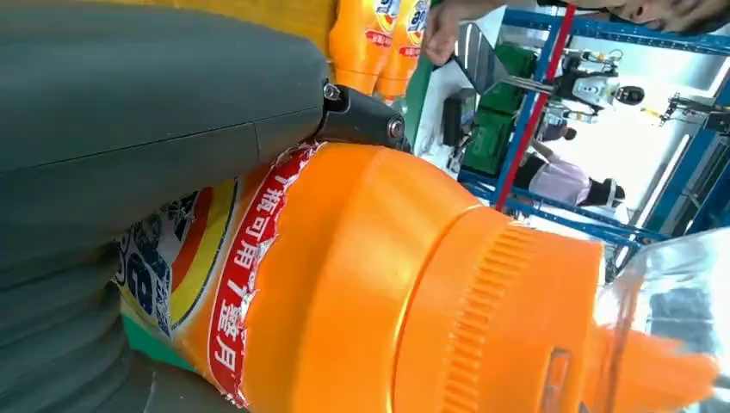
Looking through the camera, the spot at pixel x=364, y=21 is about 17.5 inches away.
The Euclidean distance from the spot at pixel x=386, y=85 to the spot at pixel x=364, y=21 measures 4.1 inches.
Relative to the camera, the spot at pixel x=386, y=85 sits at a depth of 21.0 inches.
